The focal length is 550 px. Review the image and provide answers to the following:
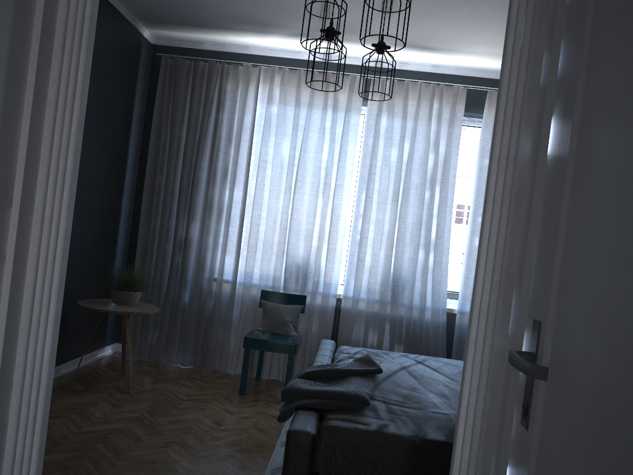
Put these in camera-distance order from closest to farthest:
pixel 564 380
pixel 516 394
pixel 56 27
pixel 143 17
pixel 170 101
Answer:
pixel 564 380 → pixel 516 394 → pixel 56 27 → pixel 143 17 → pixel 170 101

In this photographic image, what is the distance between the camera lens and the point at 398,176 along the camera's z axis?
479 cm

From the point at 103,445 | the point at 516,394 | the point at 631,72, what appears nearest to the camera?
the point at 631,72

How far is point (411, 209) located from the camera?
482 centimetres

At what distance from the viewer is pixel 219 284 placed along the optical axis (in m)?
4.92

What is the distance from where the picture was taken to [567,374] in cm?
92

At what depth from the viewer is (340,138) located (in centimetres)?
489

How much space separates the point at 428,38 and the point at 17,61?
149 inches

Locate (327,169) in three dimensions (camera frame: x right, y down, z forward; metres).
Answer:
(0.10, -0.67, 4.82)

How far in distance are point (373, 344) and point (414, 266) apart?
2.56 feet

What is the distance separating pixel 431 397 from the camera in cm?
257

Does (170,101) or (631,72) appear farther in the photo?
(170,101)

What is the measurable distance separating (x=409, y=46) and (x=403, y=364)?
2.76 metres

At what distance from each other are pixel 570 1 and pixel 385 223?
3.75 meters

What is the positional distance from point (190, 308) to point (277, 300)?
81 cm

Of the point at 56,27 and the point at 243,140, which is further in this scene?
the point at 243,140

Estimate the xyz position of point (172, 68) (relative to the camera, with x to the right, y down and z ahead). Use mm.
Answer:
(-1315, -1622, 5017)

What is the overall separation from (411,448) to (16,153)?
171 cm

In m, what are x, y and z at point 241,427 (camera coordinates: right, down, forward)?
(-0.49, 1.19, 3.60)

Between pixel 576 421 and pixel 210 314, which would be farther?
pixel 210 314

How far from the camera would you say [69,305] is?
428 cm

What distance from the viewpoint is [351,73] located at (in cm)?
508

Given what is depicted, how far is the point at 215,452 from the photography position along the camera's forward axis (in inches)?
124
